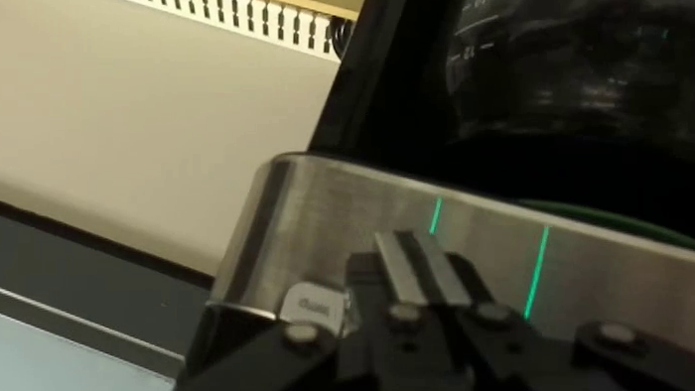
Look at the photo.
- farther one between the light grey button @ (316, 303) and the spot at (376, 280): light grey button @ (316, 303)
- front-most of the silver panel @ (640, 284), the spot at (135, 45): silver panel @ (640, 284)
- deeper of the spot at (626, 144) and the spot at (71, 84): spot at (71, 84)
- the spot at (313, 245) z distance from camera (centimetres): 19
